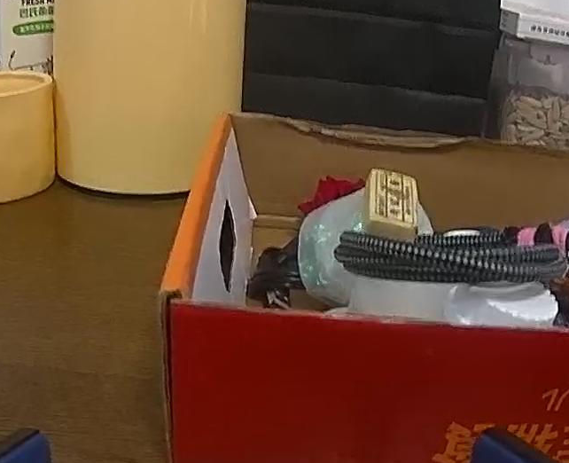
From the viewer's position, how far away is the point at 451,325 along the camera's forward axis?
18.3 centimetres

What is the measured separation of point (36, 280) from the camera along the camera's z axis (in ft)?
1.099

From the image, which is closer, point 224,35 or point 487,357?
point 487,357

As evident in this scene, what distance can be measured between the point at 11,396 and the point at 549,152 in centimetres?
34.0

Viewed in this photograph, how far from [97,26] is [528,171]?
29.5 cm

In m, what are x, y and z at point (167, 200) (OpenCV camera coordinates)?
(-0.081, -0.022, 0.451)

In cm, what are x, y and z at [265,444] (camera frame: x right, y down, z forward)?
(-0.6, 6.8, 20.3)

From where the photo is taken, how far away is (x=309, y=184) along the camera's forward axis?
1.336ft

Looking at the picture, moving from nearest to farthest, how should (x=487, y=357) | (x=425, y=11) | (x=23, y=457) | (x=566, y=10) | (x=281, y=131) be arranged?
(x=23, y=457) → (x=487, y=357) → (x=281, y=131) → (x=425, y=11) → (x=566, y=10)

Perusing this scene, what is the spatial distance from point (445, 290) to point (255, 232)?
18.9 centimetres

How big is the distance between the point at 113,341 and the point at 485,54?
42.7 cm

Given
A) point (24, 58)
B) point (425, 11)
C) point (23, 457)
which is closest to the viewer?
point (23, 457)

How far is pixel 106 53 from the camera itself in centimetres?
41.7

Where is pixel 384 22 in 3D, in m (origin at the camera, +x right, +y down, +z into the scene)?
(0.087, -0.182, 0.555)

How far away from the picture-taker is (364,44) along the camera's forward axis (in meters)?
0.562

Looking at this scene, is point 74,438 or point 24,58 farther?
point 24,58

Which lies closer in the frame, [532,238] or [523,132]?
[532,238]

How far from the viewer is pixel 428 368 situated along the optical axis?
0.619 ft

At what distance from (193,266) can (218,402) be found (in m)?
0.044

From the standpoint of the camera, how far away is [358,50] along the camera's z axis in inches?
22.21

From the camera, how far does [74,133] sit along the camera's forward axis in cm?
44.5

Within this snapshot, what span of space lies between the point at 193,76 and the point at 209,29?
0.034 metres

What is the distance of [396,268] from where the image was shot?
0.751 feet
